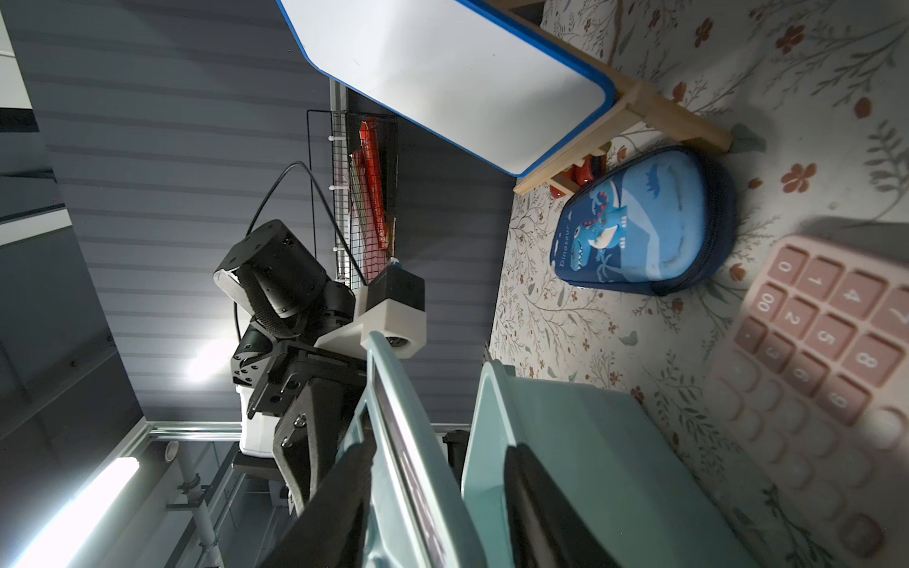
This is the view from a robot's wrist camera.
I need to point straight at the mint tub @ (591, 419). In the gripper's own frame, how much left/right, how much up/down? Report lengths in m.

0.126 m to the right; 0.132 m down

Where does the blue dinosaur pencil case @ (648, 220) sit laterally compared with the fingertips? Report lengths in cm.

16.5 cm to the right

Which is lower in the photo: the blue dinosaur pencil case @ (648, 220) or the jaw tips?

the jaw tips

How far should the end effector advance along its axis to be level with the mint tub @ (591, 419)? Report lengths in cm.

13.0 cm

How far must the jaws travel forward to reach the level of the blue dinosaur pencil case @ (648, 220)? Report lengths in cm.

18.6 cm

